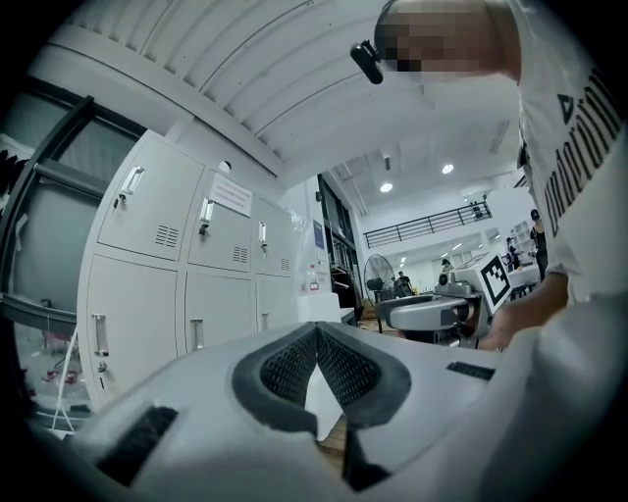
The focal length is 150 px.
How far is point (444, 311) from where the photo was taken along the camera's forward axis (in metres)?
0.132

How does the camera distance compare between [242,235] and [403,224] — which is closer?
[242,235]

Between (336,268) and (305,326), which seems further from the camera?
(336,268)

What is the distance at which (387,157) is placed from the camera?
3.846m

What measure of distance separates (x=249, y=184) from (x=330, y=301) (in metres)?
1.308

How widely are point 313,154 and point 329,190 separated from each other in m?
3.421

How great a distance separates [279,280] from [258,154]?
4.658 ft

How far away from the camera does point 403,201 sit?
559.7 cm

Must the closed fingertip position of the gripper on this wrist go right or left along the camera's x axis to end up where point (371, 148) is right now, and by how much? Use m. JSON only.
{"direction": "right", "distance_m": 0.582}

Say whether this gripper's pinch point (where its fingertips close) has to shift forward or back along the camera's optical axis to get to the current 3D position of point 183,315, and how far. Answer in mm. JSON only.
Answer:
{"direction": "forward", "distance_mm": 240}

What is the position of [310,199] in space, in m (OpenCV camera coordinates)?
(-0.042, -0.857, 2.462)

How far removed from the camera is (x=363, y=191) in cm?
553.3

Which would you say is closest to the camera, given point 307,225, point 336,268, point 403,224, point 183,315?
point 183,315

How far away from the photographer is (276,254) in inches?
31.29

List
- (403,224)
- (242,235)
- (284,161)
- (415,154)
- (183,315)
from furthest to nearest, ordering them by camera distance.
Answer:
(403,224) > (415,154) > (284,161) > (242,235) > (183,315)

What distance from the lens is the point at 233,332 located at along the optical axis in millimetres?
474

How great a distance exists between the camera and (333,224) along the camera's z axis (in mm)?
4146

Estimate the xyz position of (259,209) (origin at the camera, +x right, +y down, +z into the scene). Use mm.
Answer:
(-287, -217, 759)

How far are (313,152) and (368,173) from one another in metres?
3.993

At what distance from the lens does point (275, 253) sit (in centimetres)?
79.2

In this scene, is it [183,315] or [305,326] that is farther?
[183,315]

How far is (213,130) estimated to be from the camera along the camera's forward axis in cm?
101.0

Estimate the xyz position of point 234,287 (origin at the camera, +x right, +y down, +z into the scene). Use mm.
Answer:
(-310, 151, 534)

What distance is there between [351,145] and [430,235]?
5.493 m

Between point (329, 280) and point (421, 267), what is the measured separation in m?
5.288

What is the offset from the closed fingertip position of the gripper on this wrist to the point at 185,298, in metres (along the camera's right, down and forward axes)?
(-0.407, 0.101, 0.260)

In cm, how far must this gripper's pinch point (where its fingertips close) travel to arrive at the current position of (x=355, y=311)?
231.8
